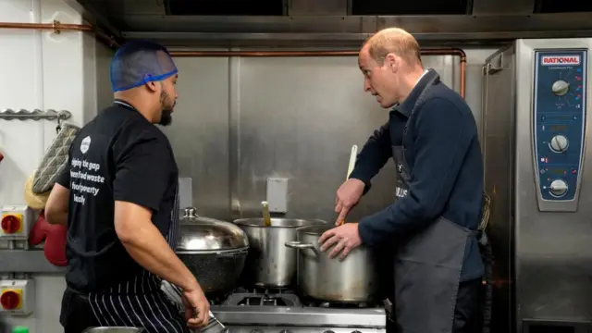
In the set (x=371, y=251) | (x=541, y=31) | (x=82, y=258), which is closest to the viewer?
(x=82, y=258)

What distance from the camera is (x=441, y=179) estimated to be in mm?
1453

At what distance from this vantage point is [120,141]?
4.16 feet

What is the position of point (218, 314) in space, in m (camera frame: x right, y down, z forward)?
(-0.22, 0.43, 1.55)

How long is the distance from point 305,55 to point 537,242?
1.14 m

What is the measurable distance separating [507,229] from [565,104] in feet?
1.49

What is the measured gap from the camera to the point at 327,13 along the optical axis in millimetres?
2143

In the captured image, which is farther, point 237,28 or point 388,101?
point 237,28

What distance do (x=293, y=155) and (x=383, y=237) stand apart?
0.84m

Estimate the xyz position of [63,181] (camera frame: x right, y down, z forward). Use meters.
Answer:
(-0.65, 0.04, 1.51)

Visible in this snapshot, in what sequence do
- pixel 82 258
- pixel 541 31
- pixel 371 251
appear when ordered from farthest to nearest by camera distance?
pixel 541 31 → pixel 371 251 → pixel 82 258

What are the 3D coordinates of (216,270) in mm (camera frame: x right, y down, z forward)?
(-239, 314, 1627)

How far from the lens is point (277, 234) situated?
178 cm

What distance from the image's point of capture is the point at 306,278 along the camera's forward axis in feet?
5.39

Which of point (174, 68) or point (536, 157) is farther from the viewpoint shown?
point (536, 157)

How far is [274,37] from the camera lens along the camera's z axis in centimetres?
224

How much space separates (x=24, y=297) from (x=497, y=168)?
1712 mm

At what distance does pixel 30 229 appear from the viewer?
180 centimetres

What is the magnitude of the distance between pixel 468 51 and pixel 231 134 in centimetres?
105

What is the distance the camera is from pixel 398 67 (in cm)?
159

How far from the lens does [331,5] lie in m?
2.12

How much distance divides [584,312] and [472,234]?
58 centimetres

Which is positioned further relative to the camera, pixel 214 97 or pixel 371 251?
pixel 214 97
